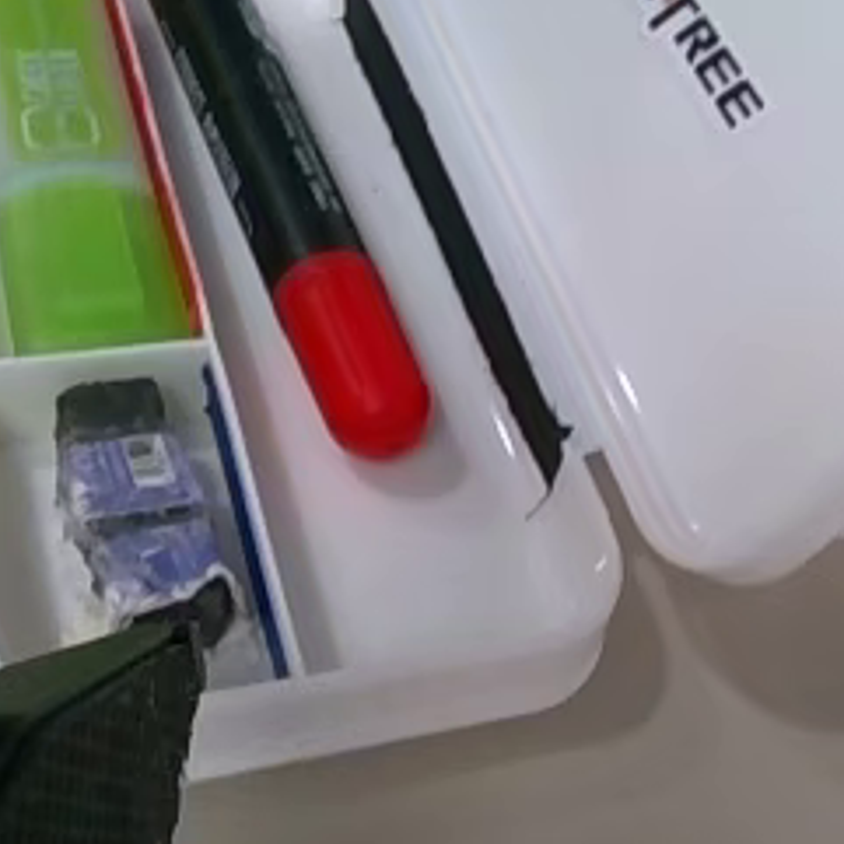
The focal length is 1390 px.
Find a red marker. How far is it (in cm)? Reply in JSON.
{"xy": [344, 327], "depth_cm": 20.8}
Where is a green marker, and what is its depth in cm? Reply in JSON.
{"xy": [85, 271], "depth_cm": 20.4}
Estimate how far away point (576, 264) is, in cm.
22.6
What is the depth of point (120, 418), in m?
0.191
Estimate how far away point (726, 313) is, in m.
0.200
